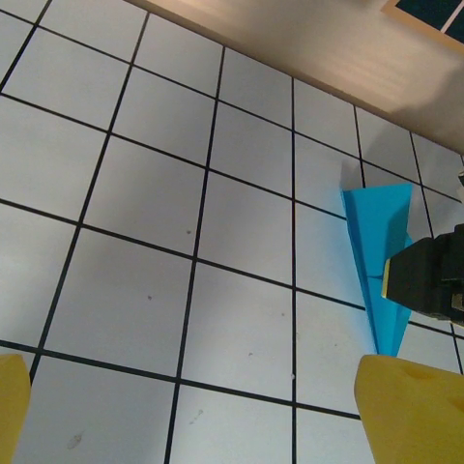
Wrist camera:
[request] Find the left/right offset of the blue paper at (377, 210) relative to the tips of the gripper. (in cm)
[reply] 19.7 cm right
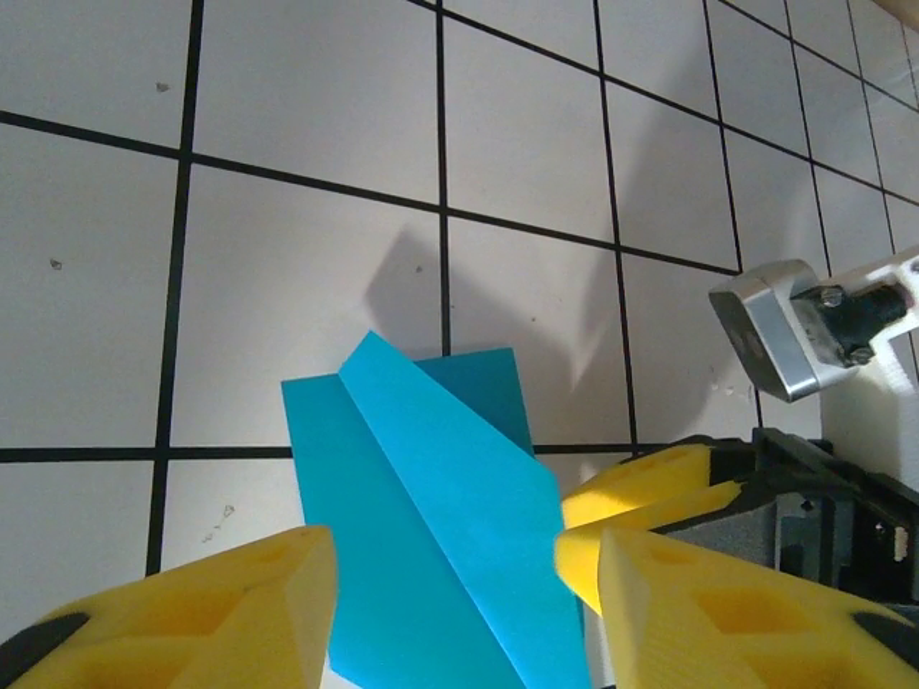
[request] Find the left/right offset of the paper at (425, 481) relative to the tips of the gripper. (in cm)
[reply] 1.3 cm left
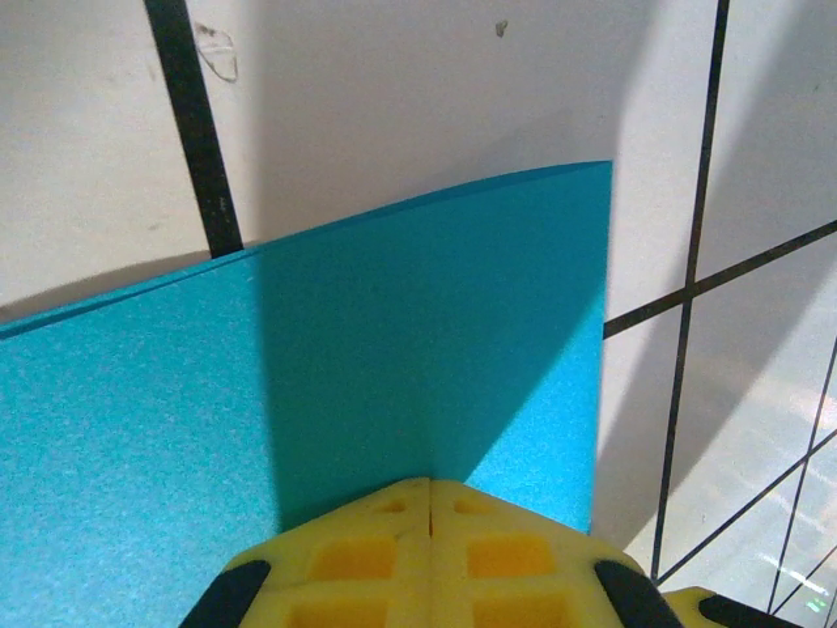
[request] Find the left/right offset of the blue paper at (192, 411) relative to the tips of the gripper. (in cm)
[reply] 2.9 cm left
